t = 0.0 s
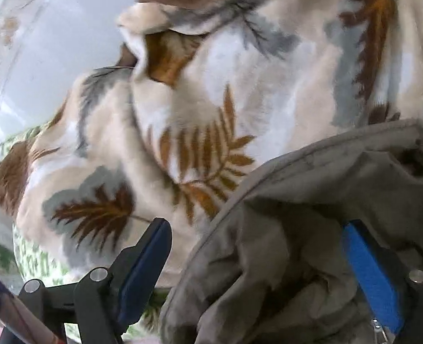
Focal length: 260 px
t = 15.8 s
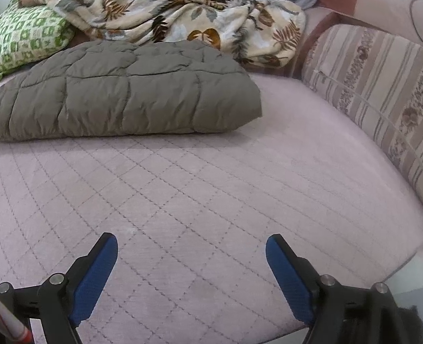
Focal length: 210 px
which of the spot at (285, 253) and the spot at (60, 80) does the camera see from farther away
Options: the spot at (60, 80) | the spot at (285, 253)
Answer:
the spot at (60, 80)
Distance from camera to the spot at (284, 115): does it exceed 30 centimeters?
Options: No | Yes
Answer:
Yes
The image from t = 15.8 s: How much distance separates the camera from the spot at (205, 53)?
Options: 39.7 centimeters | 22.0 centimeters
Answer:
39.7 centimeters
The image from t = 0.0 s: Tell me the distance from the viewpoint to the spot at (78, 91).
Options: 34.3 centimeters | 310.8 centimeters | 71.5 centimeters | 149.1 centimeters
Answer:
34.3 centimeters
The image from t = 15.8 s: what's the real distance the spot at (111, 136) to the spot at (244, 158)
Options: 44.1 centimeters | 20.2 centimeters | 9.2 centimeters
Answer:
20.2 centimeters
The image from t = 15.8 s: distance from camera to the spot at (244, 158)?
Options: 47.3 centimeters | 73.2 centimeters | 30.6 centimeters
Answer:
30.6 centimeters
